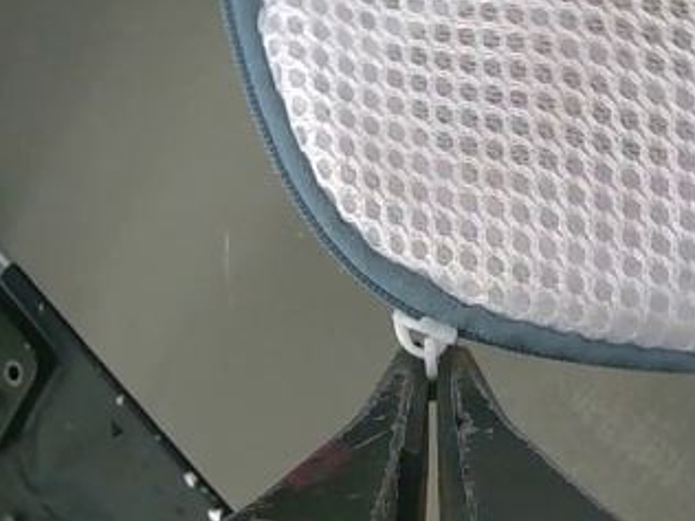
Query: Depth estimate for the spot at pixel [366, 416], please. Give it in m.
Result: 0.110
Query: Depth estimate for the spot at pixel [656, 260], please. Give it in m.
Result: 0.112
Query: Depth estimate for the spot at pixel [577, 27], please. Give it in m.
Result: 0.115
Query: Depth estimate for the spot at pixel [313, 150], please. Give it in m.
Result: 0.128
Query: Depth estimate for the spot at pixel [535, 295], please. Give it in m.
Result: 0.119
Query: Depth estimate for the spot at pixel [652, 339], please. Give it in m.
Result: 0.113
